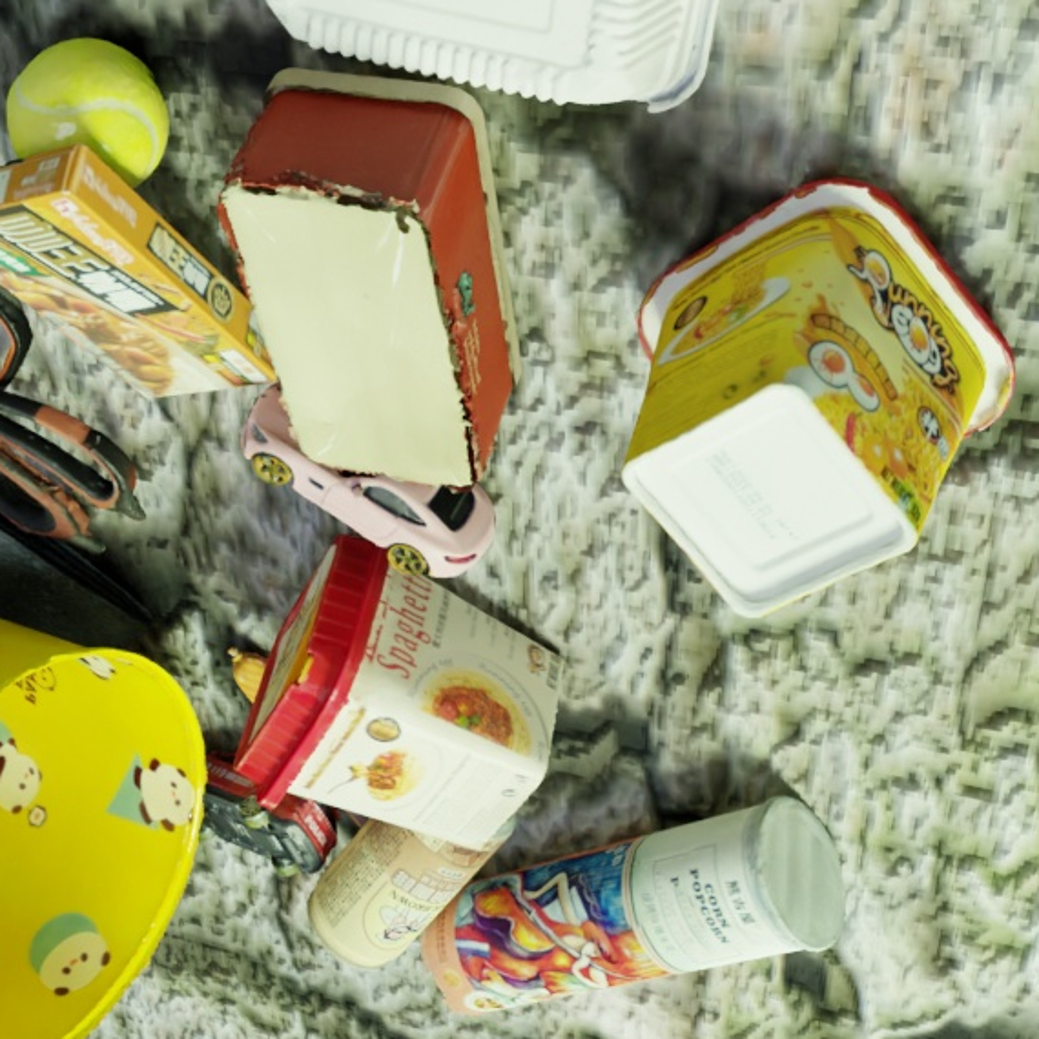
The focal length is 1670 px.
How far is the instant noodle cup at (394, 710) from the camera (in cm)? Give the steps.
Edges: (274, 639), (533, 793)
Actual size ≈ 14.1 cm
Size in pixels = √((533 − 274)² + (793 − 639)²) = 301 px
Distance from the camera = focal length × actual size / size in pixels = 1670 × 14.1 / 301 = 78.2 cm
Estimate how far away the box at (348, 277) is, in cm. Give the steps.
Edges: (335, 72), (393, 478)
Actual size ≈ 15.8 cm
Size in pixels = √((393 − 335)² + (478 − 72)²) = 410 px
Distance from the camera = focal length × actual size / size in pixels = 1670 × 15.8 / 410 = 64.4 cm
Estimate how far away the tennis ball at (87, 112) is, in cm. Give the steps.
Edges: (5, 111), (168, 111)
Actual size ≈ 6.7 cm
Size in pixels = 168 − 5 = 163 px
Distance from the camera = focal length × actual size / size in pixels = 1670 × 6.7 / 163 = 68.6 cm
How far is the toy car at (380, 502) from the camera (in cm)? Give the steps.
Edges: (243, 425), (489, 548)
Actual size ≈ 12.2 cm
Size in pixels = √((489 − 243)² + (548 − 425)²) = 275 px
Distance from the camera = focal length × actual size / size in pixels = 1670 × 12.2 / 275 = 74.1 cm
